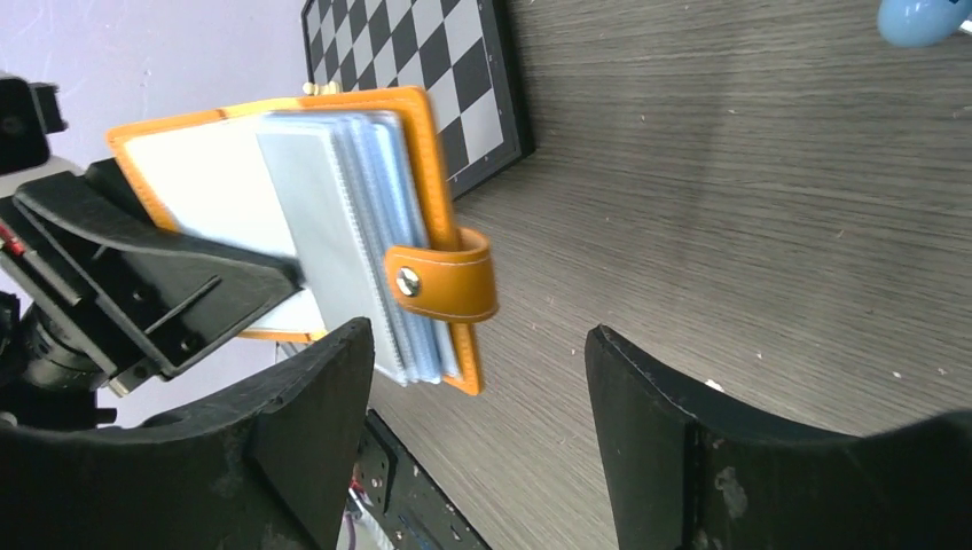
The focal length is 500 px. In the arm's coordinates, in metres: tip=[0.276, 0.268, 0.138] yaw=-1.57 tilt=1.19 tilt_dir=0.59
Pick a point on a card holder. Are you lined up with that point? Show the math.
Card holder: at (440, 283)
Spot straight below the gripper: (701, 315)
Gap right in the image ≈ -0.004 m
Gap up in the image ≈ 0.015 m
Image right, in the arm's axes = (cos(yaw), sin(yaw)) = (cos(-1.57), sin(-1.57)) = (0.001, -1.000)
Image up, in the arm's axes = (-sin(yaw), cos(yaw)) = (1.000, 0.001)
Move = gap right · image right + gap up · image up = -0.004 · (0.001, -1.000) + 0.015 · (1.000, 0.001) = (0.015, 0.004) m
Goal = tip + move = (0.276, 0.268) + (0.015, 0.004) = (0.291, 0.272) m
Length of the move = √(0.015² + 0.004²) = 0.016 m
Lined up (within 0.02 m)? 0.016 < 0.02, so yes
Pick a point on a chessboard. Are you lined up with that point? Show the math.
Chessboard: at (433, 45)
Spot straight below the gripper: (701, 315)
Gap right in the image ≈ -0.183 m
Gap up in the image ≈ 0.181 m
Image right, in the arm's axes = (cos(yaw), sin(yaw)) = (cos(-1.57), sin(-1.57)) = (0.001, -1.000)
Image up, in the arm's axes = (-sin(yaw), cos(yaw)) = (1.000, 0.001)
Move = gap right · image right + gap up · image up = -0.183 · (0.001, -1.000) + 0.181 · (1.000, 0.001) = (0.181, 0.183) m
Goal = tip + move = (0.276, 0.268) + (0.181, 0.183) = (0.457, 0.451) m
Length of the move = √(0.181² + 0.183²) = 0.257 m
Lined up (within 0.02 m)? 0.257 ≥ 0.02, so no
